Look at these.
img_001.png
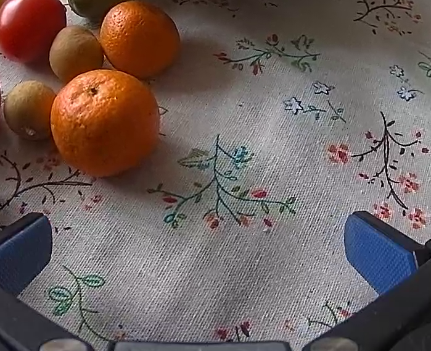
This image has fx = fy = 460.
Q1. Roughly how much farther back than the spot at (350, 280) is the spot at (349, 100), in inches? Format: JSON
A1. {"result_in": 1.6}

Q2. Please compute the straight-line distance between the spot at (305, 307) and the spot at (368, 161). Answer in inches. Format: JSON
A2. {"result_in": 2.7}

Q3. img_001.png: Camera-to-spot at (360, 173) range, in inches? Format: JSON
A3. {"result_in": 7.3}

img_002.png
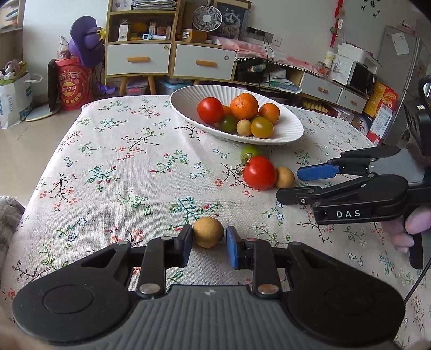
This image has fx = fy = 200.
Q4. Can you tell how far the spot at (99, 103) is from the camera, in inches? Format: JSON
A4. {"result_in": 12.9}

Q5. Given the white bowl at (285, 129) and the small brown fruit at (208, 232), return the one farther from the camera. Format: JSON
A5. {"result": "white bowl"}

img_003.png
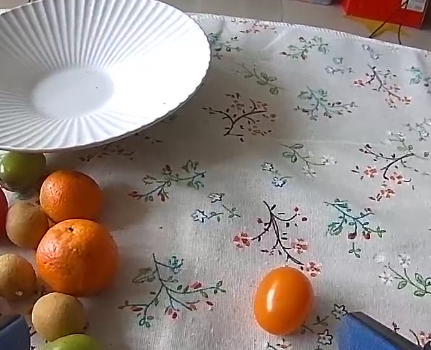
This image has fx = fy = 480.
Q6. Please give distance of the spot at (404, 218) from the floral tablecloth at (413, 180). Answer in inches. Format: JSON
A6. {"result_in": 1.5}

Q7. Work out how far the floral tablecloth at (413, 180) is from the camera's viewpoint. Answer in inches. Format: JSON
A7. {"result_in": 12.6}

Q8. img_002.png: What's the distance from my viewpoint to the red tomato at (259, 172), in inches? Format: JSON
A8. {"result_in": 7.8}

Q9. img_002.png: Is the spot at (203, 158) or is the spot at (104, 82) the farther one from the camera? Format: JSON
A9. {"result": "spot at (104, 82)"}

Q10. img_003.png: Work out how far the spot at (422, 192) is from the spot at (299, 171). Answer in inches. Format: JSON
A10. {"result_in": 3.5}

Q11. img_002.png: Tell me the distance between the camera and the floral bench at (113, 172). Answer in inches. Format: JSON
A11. {"result_in": 7.9}

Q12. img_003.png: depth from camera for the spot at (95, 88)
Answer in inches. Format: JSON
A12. {"result_in": 14.0}

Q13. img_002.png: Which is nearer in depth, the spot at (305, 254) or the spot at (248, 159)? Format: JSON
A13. {"result": "spot at (305, 254)"}

